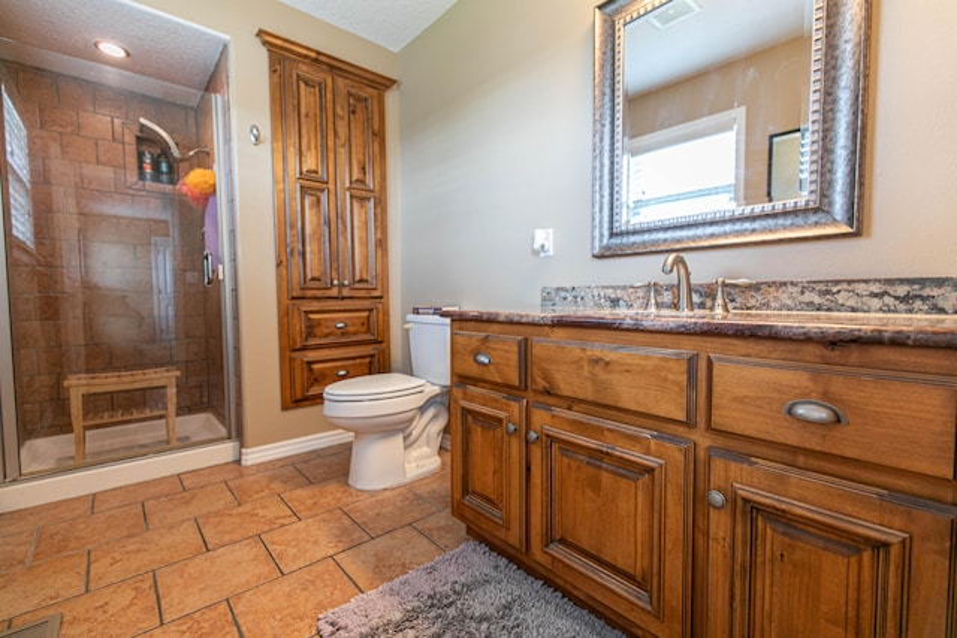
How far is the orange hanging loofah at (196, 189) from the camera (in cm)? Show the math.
Endpoints: (177, 187), (216, 187)
Real span ≈ 22.1 cm
Apparent span = 216 - 177 = 39 px
Focal length ≈ 420 px
Distance from the camera = focal length · real span / apparent span = 420 · 22.1 / 39 = 238.0 cm
